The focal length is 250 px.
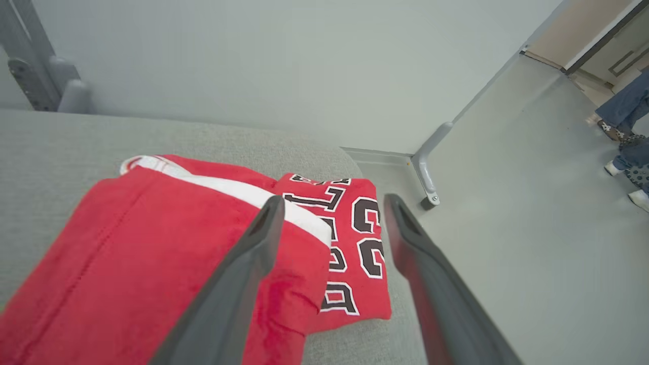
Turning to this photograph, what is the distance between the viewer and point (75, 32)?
0.383 m

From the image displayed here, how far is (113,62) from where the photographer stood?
0.430 metres

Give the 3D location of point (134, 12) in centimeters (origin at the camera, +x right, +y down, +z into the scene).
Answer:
(-29.7, -27.1, 37.7)

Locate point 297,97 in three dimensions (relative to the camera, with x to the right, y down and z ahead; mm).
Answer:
(-57, -193, 558)

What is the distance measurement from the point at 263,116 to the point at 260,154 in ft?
1.030

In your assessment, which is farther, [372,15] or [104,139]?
[372,15]

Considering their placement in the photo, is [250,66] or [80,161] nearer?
[80,161]

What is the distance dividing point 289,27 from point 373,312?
1.494ft

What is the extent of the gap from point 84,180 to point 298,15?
0.390 meters

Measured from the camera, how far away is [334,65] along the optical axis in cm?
50.9

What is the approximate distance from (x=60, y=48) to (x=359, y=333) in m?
0.628

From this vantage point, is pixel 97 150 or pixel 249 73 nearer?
pixel 97 150

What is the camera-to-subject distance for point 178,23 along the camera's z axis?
40.0 cm

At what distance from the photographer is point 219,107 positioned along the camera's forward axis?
548mm

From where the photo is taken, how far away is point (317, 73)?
20.43 inches

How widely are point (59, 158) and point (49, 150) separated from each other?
0.047 ft

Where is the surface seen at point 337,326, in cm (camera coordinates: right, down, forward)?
(1.2, 11.6, 20.1)

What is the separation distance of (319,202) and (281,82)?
0.374 metres

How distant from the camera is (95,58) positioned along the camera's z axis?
1.374 ft

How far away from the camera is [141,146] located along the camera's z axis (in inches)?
9.91

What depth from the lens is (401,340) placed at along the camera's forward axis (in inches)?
9.20
